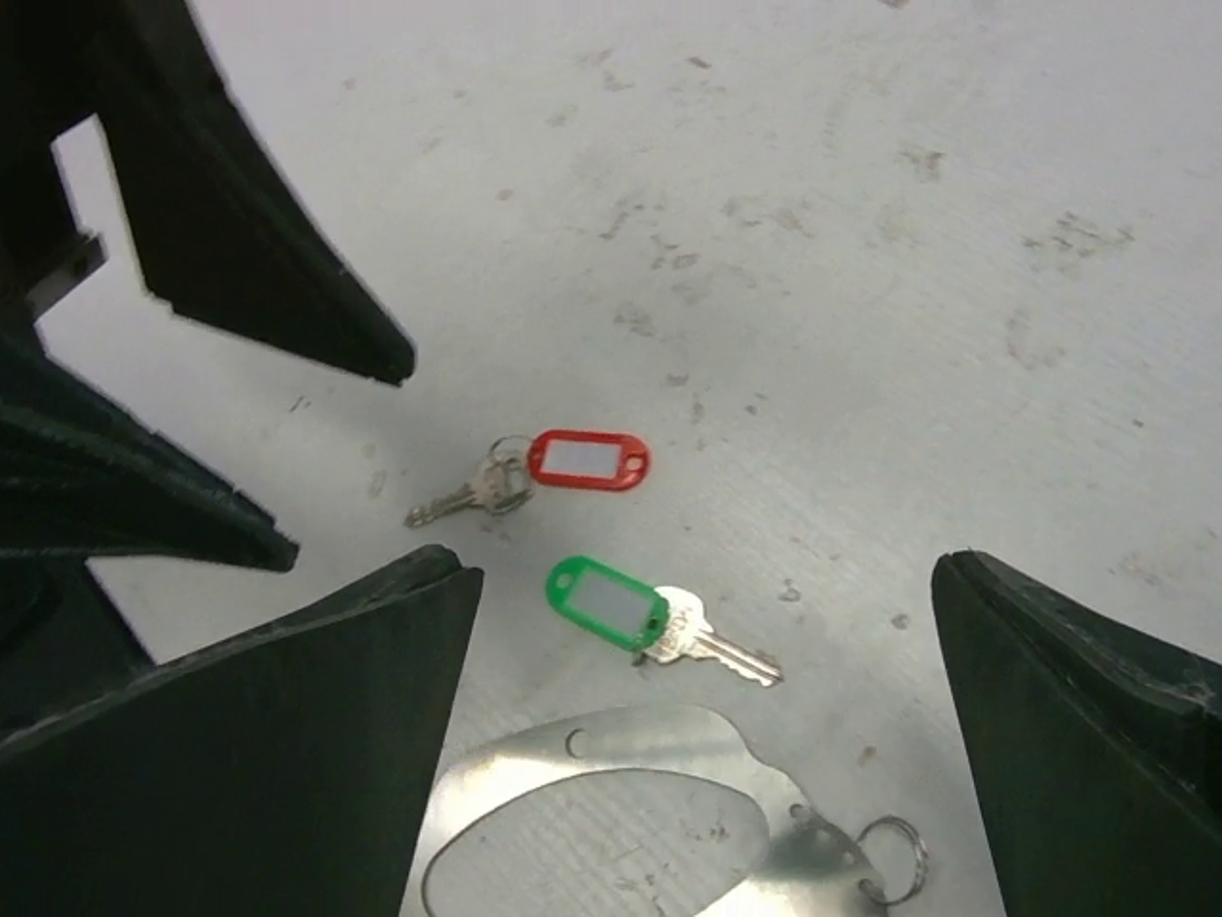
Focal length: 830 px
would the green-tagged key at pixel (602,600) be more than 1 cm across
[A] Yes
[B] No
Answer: [A] Yes
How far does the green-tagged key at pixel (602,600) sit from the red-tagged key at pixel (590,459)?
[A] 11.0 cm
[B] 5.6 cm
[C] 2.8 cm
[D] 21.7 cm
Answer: [B] 5.6 cm
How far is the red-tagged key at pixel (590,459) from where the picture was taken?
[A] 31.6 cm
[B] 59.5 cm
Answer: [A] 31.6 cm
